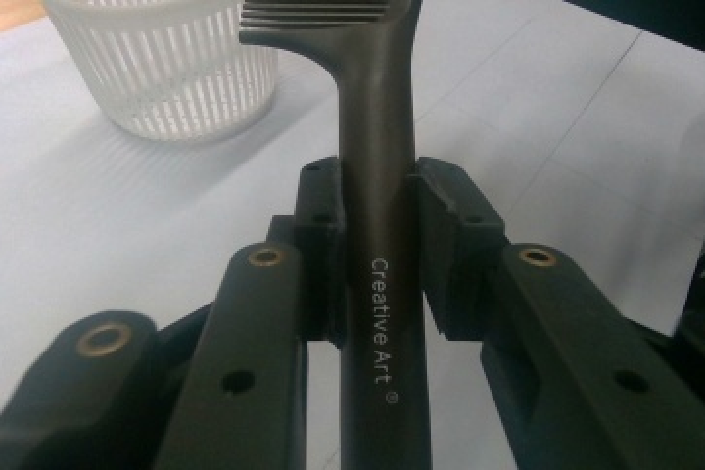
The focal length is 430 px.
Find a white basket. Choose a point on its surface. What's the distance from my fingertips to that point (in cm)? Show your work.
Where the fingertips would meet: pixel (369, 216), depth ≈ 10.8 cm
White basket: pixel (181, 83), depth ≈ 23.9 cm
Ahead = object depth − fingertip depth = 23.9 − 10.8 = 13.1 cm
Right of the fingertips ≈ -10.1 cm
Down from the fingertips ≈ -8.1 cm
Total distance = √(ahead² + right² + down²) = √(13.1² + (-10.1)² + (-8.1)²) = 18.4 cm
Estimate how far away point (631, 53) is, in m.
0.402
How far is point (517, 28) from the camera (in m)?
0.410
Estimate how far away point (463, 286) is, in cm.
8.5
